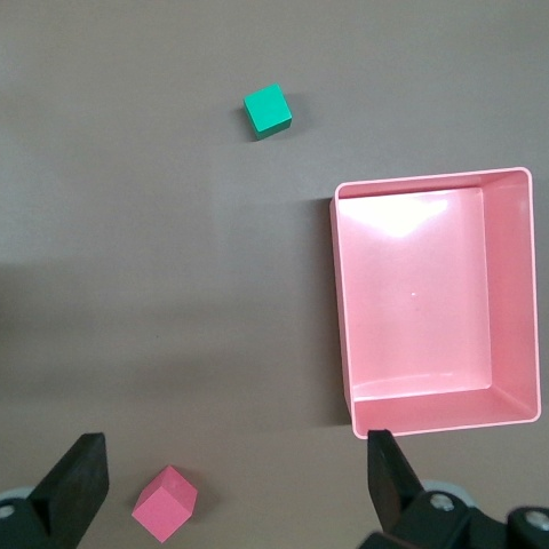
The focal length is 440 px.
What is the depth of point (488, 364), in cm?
65.5
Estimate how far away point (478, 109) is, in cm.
61.6
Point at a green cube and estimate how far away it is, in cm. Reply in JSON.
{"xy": [270, 117], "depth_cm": 56.5}
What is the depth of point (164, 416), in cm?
65.3
